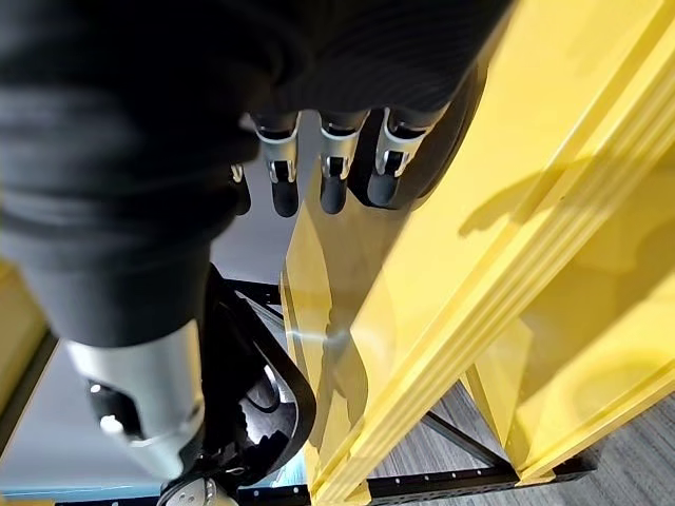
farther from camera: pixel 159,443 or pixel 305,388?
=> Pixel 305,388
Depth of pixel 589,416 from the viewer? Report lengths in centimetres.
=> ~47.2 cm
Is pixel 314,472 more distant from the camera than 20 cm?
=> Yes
Say whether pixel 383,158 is located less than 24 cm from the camera that shot this.
=> Yes
Compute the depth of pixel 648,381 in camera coordinates. Report lengths in centimetres.
=> ~40.1 cm
Tell me the distance between pixel 648,381 and pixel 159,443. Report lengths in centimetres.
=> ~54.9 cm
the depth at pixel 284,173? Report lengths in centimetres.
=> ~16.6 cm
What's the as-the-crow-flies distance from pixel 383,158 to pixel 284,173? Report lengths in centimetres.
=> ~5.0 cm
